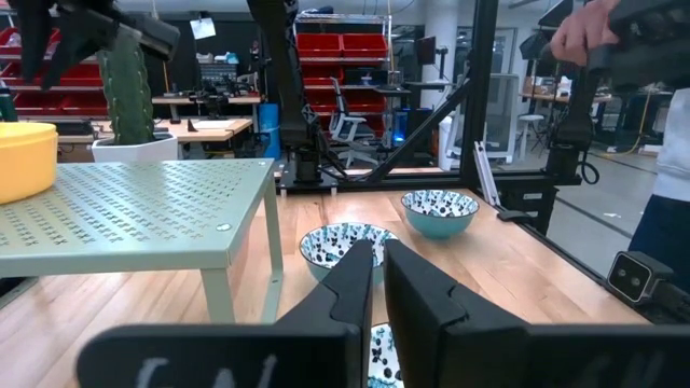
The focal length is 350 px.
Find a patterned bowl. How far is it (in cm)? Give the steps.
Location: (444, 220)
Endpoints: (406, 214), (474, 214)
Apparent size = 474 - 406 = 68 px
Physical size ~ 9.7 cm
Depth = focal length * physical size / apparent size = 350 * 9.7 / 68 = 49.9 cm
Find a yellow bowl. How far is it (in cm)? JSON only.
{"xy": [27, 138], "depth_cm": 27.5}
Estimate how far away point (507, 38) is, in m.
4.398
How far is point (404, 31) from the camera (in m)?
4.404
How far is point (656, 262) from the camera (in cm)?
37.8
